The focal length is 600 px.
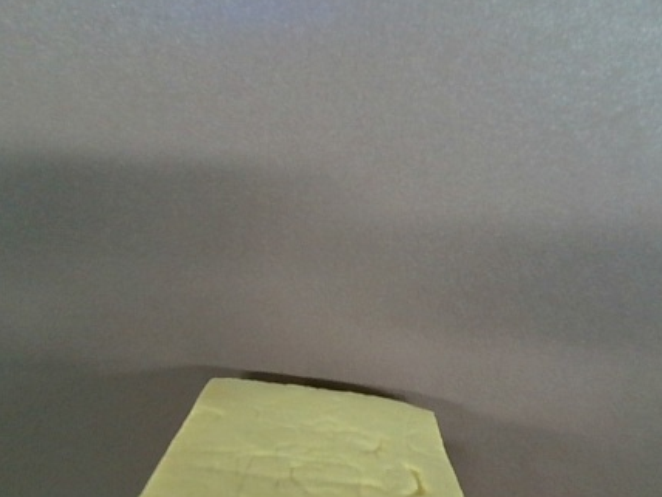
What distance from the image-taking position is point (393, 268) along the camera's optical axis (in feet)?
0.53

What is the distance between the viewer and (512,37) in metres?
0.15

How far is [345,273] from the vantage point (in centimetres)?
16.1

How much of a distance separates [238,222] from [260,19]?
51mm

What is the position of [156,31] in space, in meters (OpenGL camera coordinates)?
(-0.043, 0.054, -0.152)

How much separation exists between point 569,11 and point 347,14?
2.12 inches

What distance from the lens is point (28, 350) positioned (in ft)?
0.56

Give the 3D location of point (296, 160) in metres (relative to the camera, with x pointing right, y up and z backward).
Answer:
(-0.009, 0.022, -0.156)

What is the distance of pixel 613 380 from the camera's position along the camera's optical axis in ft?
0.54

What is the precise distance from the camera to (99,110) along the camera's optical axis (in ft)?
0.51

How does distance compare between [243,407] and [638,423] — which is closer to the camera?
[243,407]

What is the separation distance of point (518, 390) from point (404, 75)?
91 mm

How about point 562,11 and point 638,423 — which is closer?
point 562,11

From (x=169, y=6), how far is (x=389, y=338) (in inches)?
4.00

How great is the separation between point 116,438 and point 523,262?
0.419 ft

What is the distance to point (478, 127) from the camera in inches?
5.99

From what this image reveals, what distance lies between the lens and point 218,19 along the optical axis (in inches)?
5.94

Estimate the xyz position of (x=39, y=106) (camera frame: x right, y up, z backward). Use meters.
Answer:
(-0.075, 0.036, -0.157)

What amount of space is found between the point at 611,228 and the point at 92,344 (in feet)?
0.48

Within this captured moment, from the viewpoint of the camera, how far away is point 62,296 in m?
0.17

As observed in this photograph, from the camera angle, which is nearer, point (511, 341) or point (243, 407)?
point (243, 407)
